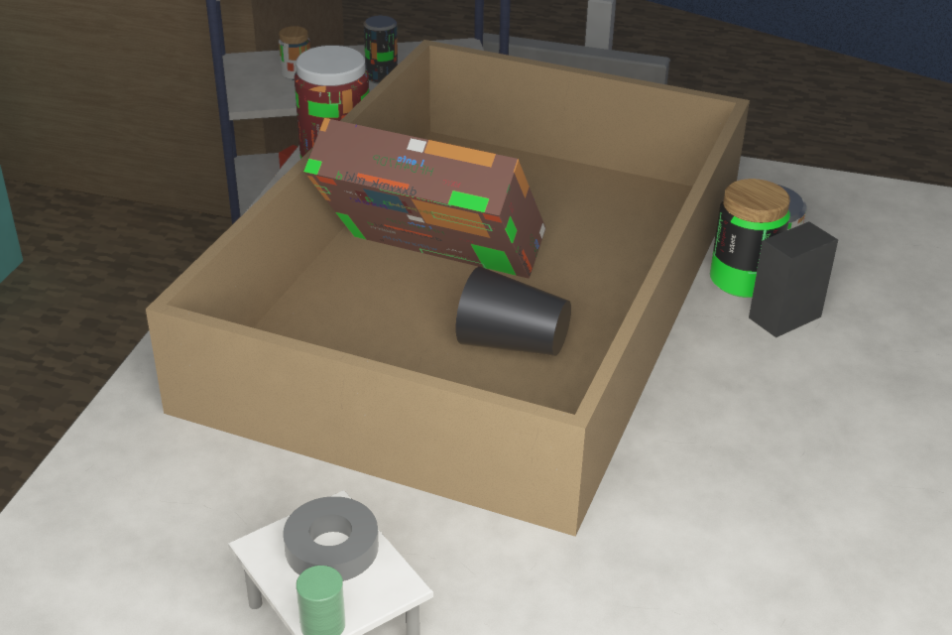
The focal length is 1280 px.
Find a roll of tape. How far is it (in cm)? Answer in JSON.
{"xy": [327, 521], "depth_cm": 96.8}
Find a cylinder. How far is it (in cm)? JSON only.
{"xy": [320, 601], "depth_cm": 86.5}
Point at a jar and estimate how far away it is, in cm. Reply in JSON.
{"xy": [746, 232], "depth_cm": 128.7}
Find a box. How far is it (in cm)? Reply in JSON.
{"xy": [428, 196], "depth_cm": 122.2}
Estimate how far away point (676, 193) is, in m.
1.500
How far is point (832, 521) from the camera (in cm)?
108.2
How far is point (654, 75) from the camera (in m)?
2.794
